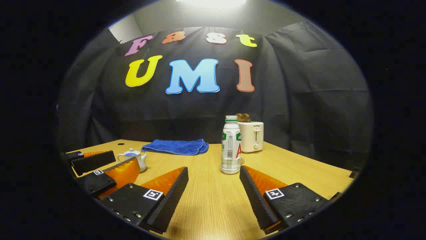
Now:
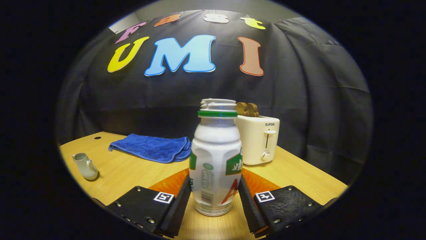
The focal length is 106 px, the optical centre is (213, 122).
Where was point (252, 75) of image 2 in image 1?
[246, 91]
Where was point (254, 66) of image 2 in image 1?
[247, 84]
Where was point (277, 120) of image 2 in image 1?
[262, 123]
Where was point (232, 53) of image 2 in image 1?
[230, 74]
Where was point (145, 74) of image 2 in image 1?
[167, 92]
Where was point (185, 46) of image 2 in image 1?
[195, 70]
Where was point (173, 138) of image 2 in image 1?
[192, 141]
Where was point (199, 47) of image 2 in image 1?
[206, 71]
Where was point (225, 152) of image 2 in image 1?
[236, 132]
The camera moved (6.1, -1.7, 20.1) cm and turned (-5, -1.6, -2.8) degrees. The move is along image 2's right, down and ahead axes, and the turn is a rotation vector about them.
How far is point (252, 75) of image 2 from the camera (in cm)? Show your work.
Same point in image 1: (246, 91)
Lens distortion: too large to triangulate
Depth by eye ≈ 46.2 cm
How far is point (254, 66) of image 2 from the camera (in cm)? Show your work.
Same point in image 1: (247, 84)
Lens distortion: too large to triangulate
Depth by eye ≈ 45.5 cm
